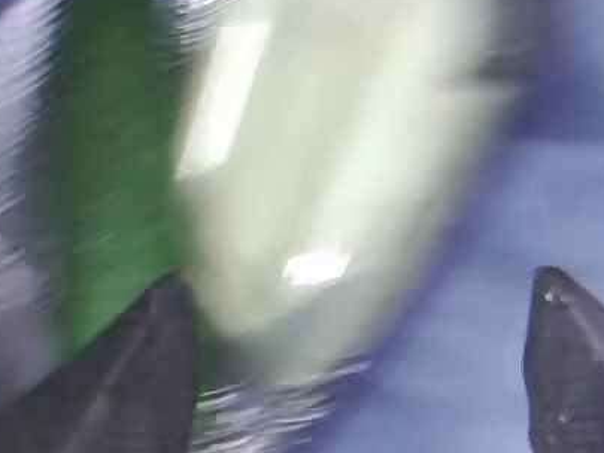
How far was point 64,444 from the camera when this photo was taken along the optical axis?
0.077 m

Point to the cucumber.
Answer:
(105, 136)

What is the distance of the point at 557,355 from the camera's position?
104 mm

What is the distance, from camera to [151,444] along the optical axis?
102mm

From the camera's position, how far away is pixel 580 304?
0.104 m

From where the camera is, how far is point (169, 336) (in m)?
0.107

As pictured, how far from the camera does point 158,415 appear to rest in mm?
104

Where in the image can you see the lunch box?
[330, 121]

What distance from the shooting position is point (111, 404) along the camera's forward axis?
0.287 ft

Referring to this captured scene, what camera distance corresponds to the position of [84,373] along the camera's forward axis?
92 millimetres
